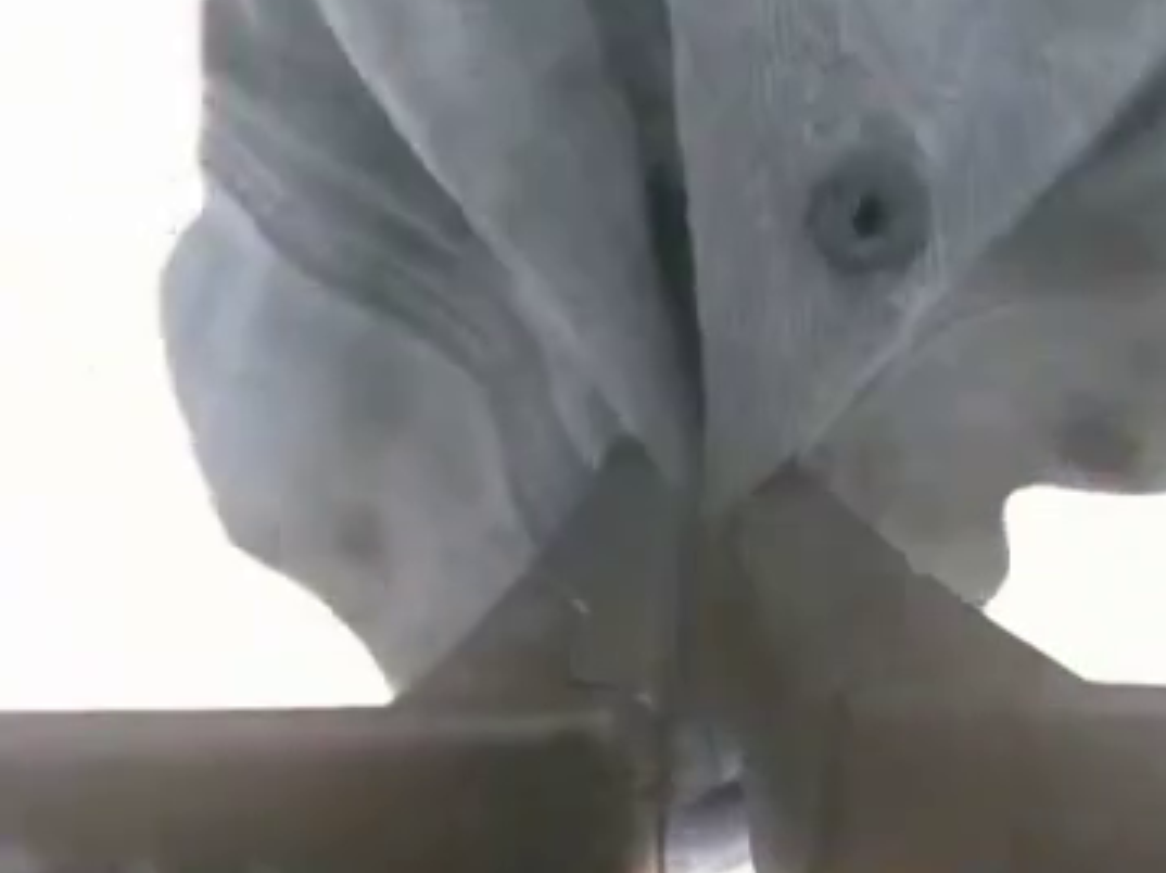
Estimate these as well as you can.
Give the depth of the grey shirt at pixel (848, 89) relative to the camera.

around 10.3cm

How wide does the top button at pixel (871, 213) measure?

around 1.2cm

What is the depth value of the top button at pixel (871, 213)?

around 10.3cm

